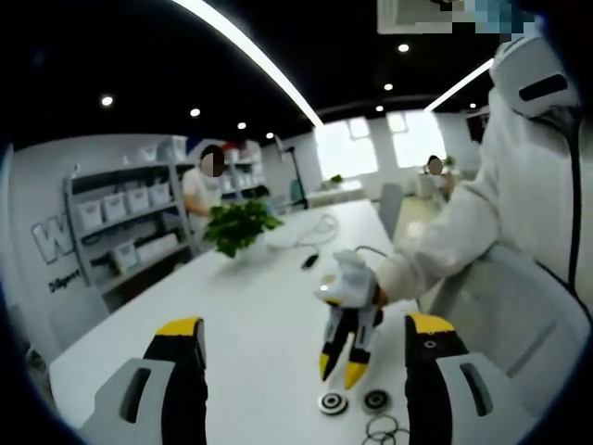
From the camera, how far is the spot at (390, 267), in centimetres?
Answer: I'd say 29.6 centimetres.
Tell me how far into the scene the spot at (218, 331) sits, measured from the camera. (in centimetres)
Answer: Approximately 43.7 centimetres.
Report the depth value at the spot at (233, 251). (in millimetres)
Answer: 820 millimetres or so.
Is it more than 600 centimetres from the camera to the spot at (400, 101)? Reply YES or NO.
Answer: NO
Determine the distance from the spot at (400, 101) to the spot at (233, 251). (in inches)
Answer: Close to 205.1 inches.
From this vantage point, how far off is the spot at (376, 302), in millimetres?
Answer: Depth: 254 millimetres.
